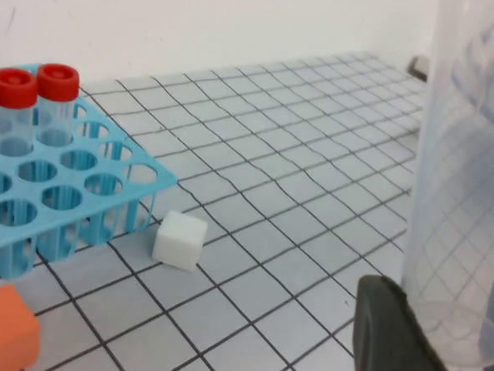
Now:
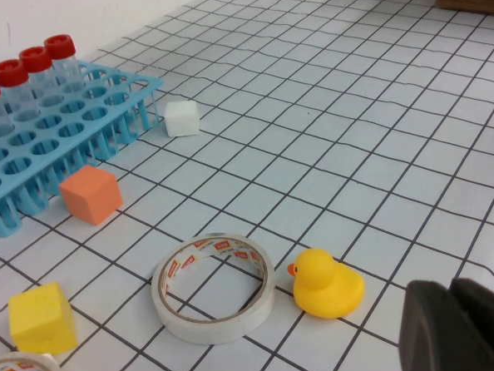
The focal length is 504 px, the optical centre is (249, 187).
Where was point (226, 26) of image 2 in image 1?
[276, 116]
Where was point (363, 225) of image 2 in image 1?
out of view
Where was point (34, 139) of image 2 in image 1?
out of view
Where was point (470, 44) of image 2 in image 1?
out of view
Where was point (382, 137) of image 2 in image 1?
out of view
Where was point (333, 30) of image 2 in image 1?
[397, 180]
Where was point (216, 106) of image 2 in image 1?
[230, 234]
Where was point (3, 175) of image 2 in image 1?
out of view
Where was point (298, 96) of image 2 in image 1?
[339, 265]
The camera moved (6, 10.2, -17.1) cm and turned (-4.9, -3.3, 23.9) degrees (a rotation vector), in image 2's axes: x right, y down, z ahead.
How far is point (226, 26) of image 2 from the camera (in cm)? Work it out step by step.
Match in image 1: (276, 116)
Lens distortion: small
Corrected for the turn = (276, 116) rotated by (4.9, 3.3, -23.9) degrees = (264, 61)
Parallax in x = 264 - 226 = 38 px
Pixels from centre = 264 - 249 = 15 px
Depth = (focal length * move right - pixels from centre * move ahead) / parallax = (504 * 6 - 15 * (-17.1)) / 38 = (3024 - (-256.5)) / 38 = 3280.5 / 38 = 86.3 cm
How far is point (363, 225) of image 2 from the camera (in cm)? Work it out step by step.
Match in image 1: out of view, so can't triangulate
Depth by eye: about 43.6 cm
